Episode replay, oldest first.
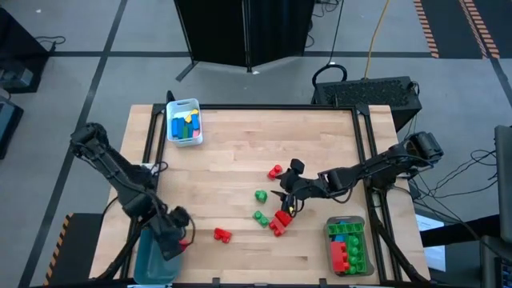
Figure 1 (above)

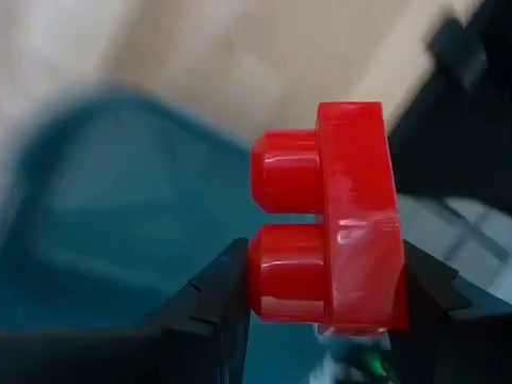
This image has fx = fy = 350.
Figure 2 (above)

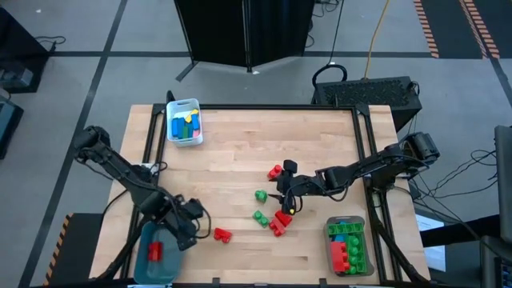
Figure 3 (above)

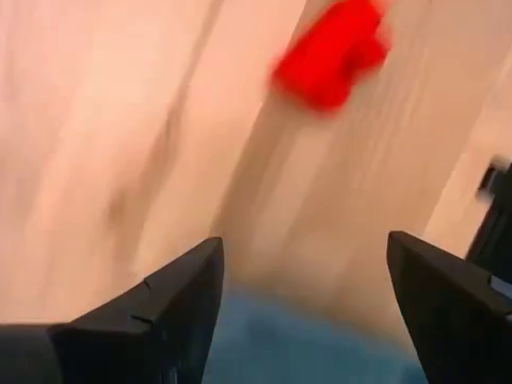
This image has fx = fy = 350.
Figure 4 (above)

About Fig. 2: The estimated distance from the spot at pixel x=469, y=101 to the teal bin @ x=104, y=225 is 29.5 cm.
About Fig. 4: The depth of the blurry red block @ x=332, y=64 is 18.1 cm.
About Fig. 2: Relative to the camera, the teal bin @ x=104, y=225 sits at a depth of 22.1 cm.
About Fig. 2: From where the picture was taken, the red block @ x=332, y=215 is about 8.0 cm away.
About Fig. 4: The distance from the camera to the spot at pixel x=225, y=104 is 19.9 cm.
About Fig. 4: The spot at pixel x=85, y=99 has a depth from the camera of 18.4 cm.
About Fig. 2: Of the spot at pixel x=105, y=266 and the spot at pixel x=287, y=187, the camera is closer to the spot at pixel x=287, y=187.
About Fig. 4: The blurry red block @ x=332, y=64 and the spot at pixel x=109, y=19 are 11.8 cm apart.
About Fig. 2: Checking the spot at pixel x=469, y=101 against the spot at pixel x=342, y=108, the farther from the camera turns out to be the spot at pixel x=469, y=101.
